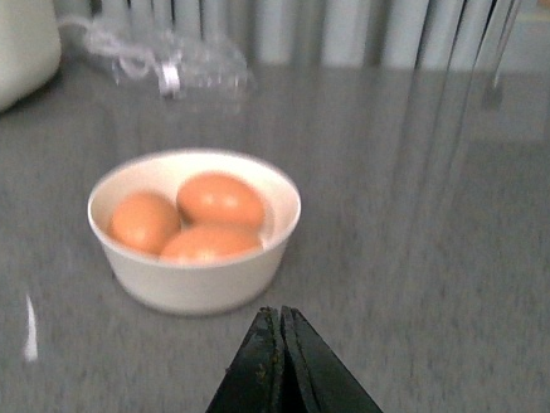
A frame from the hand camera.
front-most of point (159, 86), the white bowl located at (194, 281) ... The white bowl located at (194, 281).
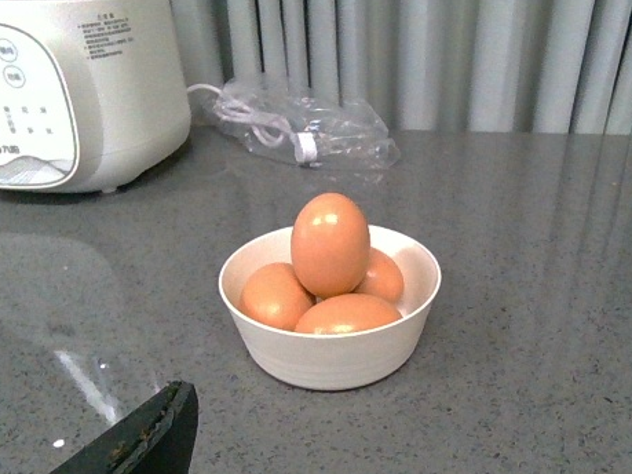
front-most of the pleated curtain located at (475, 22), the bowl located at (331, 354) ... The bowl.
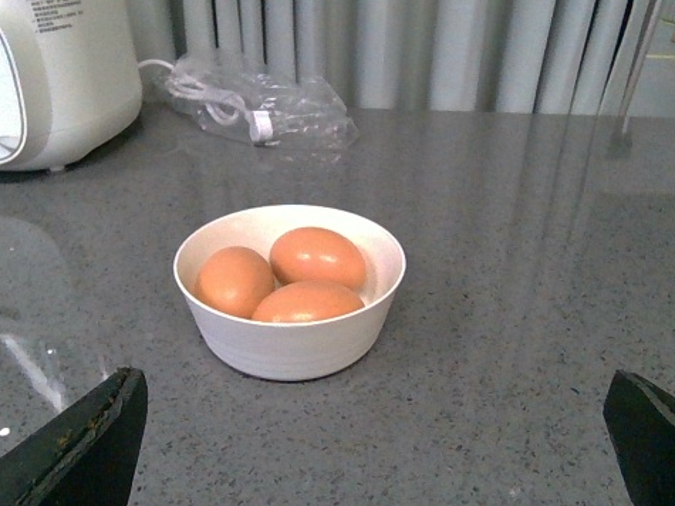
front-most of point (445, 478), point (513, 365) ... Point (445, 478).
